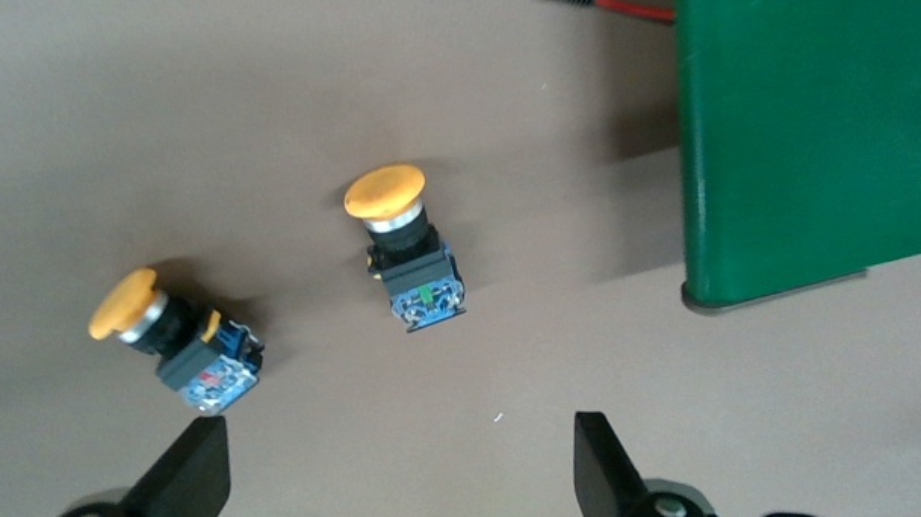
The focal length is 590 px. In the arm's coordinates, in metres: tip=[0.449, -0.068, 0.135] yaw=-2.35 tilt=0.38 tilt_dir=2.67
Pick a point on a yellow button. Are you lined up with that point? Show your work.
Yellow button: at (387, 189)
Where the gripper would land: (387, 231)
Offset right in the picture ≈ 0.002 m
Offset up in the picture ≈ 0.018 m
Picture right, in the arm's axes = (cos(yaw), sin(yaw)) = (cos(-2.35), sin(-2.35)) = (-0.703, -0.711)
Picture up, in the arm's axes = (-sin(yaw), cos(yaw)) = (0.711, -0.703)
Move = offset right × picture right + offset up × picture up = 0.002 × (-0.703, -0.711) + 0.018 × (0.711, -0.703) = (0.011, -0.014) m
Goal = tip + move = (0.449, -0.068) + (0.011, -0.014) = (0.460, -0.082) m
Length of the move = √(0.011² + (-0.014)²) = 0.018 m
Lined up (within 0.02 m)? 0.018 < 0.02, so yes
